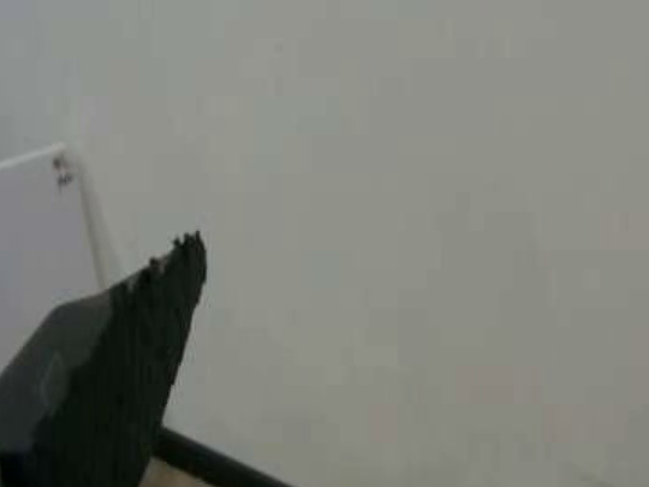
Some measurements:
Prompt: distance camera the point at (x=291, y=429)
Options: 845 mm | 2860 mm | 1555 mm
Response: 845 mm

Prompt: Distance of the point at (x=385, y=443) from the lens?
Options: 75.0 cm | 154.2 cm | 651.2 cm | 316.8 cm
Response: 75.0 cm

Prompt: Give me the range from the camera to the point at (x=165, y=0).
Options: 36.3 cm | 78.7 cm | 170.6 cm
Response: 78.7 cm

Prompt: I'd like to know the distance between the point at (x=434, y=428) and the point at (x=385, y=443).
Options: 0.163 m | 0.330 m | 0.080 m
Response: 0.080 m

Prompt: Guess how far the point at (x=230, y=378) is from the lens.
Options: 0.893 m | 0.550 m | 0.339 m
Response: 0.893 m

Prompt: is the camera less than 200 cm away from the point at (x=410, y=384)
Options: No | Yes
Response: Yes

